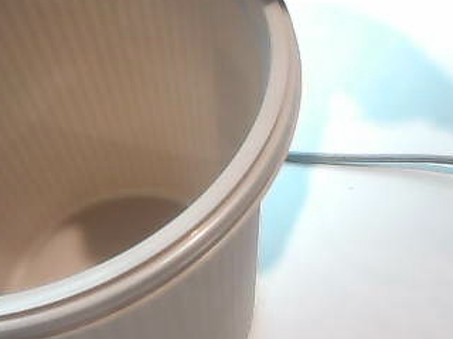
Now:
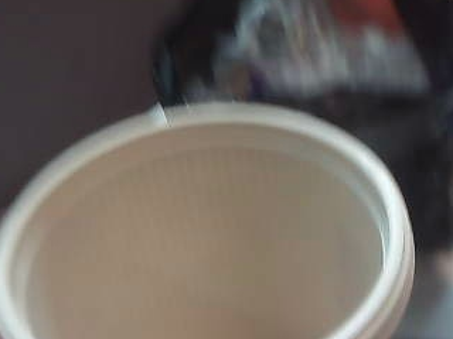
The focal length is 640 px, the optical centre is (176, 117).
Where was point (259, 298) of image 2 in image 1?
[132, 132]
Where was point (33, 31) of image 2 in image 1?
out of view
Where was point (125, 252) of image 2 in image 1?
out of view
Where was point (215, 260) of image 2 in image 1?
[75, 94]
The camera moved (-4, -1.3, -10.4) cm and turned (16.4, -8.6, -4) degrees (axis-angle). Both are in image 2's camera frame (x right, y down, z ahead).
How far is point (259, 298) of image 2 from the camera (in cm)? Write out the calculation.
In image 1: (132, 132)
Lens distortion: small
Corrected for the turn = (132, 132) rotated by (-16.4, 8.6, 4) degrees = (221, 322)
Disparity in x = 221 - 259 = -38 px
Pixels from centre = 221 - 176 = 45 px
Depth = (focal length · move right - pixels from centre · move ahead) / disparity = (640 · (-4) - 45 · (-10.4)) / (-38) = (-2560 - (-468)) / (-38) = -2092 / (-38) = 55.1 cm
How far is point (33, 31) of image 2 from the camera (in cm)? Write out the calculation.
In image 1: out of view, so can't triangulate
Depth ≈ 75.6 cm
